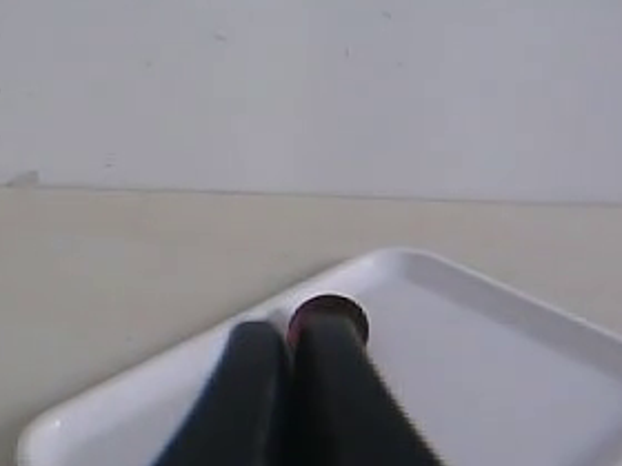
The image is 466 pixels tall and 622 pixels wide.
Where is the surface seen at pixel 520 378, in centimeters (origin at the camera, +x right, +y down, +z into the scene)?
(9.8, 6.7, 52.6)

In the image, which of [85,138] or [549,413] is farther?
[85,138]

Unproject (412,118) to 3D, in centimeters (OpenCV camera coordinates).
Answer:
(6.2, -7.0, 67.2)

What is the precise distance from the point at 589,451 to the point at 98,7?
0.375 metres

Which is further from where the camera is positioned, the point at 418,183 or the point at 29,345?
the point at 418,183

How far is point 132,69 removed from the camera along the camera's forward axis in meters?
0.668

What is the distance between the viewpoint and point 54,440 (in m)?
0.474

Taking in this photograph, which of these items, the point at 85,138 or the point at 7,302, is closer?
the point at 7,302

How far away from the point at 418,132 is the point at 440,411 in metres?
0.225

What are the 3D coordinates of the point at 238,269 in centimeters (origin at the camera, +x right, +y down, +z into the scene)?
(-4.0, 2.0, 61.4)

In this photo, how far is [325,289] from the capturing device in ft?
1.915

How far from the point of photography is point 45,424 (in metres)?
0.477

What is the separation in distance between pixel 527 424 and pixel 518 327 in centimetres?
7.6

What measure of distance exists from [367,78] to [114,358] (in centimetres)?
23.6

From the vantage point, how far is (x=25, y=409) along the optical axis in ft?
1.646

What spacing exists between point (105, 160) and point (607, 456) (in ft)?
1.203

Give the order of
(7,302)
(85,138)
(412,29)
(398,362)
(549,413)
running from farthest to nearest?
(85,138)
(412,29)
(7,302)
(398,362)
(549,413)

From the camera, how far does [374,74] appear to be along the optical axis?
2.163 ft

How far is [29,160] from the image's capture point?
27.63 inches

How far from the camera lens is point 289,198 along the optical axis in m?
0.697

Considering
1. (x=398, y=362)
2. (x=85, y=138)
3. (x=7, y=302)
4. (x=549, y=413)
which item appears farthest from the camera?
(x=85, y=138)

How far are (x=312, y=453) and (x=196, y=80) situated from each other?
59.0cm

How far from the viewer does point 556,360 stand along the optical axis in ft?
1.768
